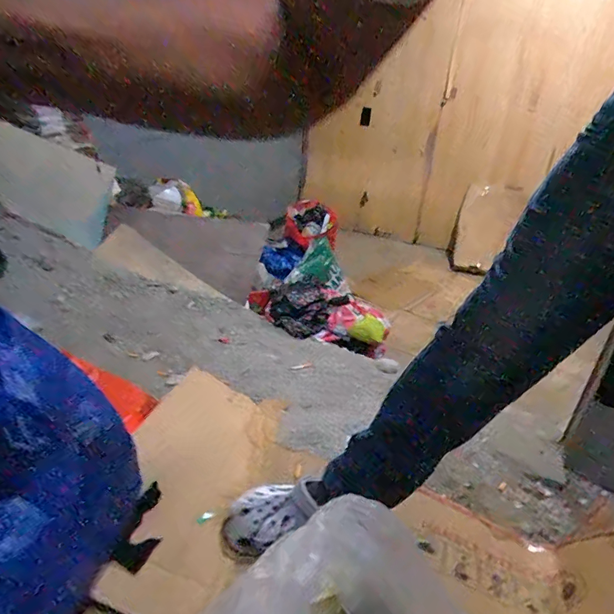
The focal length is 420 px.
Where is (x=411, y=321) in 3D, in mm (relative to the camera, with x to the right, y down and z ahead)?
(645, 93, 2586)

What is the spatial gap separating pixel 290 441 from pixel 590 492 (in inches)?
26.66

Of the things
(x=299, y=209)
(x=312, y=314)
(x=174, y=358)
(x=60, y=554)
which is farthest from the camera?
(x=299, y=209)

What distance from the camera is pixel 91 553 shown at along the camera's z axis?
54.8 centimetres

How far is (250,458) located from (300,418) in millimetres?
167

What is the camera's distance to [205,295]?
4.873 feet

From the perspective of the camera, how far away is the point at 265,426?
903mm

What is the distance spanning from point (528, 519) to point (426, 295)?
1930mm

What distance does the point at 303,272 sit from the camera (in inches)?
74.95

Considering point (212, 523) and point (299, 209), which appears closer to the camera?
point (212, 523)

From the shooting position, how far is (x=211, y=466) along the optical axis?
753 millimetres

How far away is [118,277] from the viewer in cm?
143.8

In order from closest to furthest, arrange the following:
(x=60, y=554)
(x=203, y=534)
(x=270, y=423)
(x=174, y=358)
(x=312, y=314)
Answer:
(x=60, y=554), (x=203, y=534), (x=270, y=423), (x=174, y=358), (x=312, y=314)

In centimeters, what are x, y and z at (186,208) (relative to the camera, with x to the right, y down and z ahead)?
(-64.0, -52.0, 221.8)

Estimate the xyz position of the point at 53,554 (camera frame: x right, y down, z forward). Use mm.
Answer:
(-312, 305, 516)

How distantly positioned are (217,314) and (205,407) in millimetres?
555

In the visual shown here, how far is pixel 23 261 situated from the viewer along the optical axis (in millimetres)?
1049

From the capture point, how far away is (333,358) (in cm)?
124.1

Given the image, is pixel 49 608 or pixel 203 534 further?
pixel 203 534

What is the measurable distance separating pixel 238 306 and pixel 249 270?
0.663 feet

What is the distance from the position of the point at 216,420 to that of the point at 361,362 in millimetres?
528

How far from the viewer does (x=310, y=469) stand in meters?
0.80

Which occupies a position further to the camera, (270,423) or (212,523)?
(270,423)
